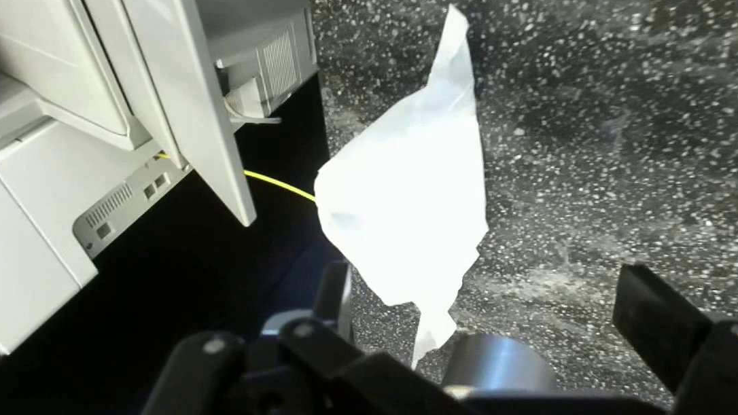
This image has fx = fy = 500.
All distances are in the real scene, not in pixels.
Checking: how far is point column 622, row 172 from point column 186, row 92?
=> Roughly 9.2 inches.
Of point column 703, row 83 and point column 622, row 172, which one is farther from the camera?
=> point column 622, row 172
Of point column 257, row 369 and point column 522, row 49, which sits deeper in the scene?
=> Point column 522, row 49.
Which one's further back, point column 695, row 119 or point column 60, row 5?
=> Point column 60, row 5 is deeper.
